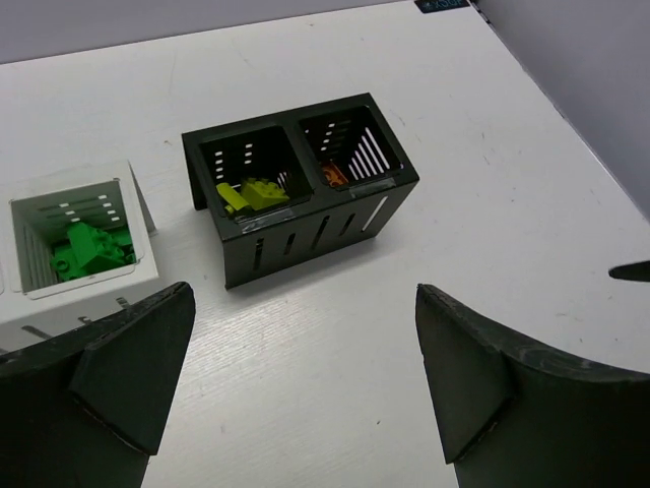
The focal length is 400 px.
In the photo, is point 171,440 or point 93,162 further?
point 93,162

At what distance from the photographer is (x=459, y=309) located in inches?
4.46

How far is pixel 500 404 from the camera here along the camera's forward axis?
0.259 feet

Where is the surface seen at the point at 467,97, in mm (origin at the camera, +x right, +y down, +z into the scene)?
(233, -233, 614)

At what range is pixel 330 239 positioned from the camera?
1.372 ft

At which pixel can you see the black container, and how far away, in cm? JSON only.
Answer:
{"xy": [305, 232], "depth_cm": 36.5}

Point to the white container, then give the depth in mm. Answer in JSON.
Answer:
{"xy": [90, 296], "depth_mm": 274}

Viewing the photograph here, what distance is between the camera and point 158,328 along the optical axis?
11.7 cm

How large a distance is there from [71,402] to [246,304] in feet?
1.14

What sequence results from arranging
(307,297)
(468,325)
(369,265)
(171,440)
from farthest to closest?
1. (369,265)
2. (307,297)
3. (171,440)
4. (468,325)

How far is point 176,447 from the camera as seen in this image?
0.36 meters

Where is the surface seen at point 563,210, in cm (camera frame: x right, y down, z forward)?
(34.7, -5.2, 55.8)

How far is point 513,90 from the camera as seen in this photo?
2.099 feet

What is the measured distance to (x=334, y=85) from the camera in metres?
0.57

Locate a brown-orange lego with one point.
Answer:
(331, 176)

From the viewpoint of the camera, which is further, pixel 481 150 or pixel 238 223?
pixel 481 150

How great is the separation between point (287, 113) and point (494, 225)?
1.046 feet

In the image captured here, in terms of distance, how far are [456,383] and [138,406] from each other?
0.08m

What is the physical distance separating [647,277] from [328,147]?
298 millimetres

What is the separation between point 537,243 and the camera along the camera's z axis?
0.53 meters
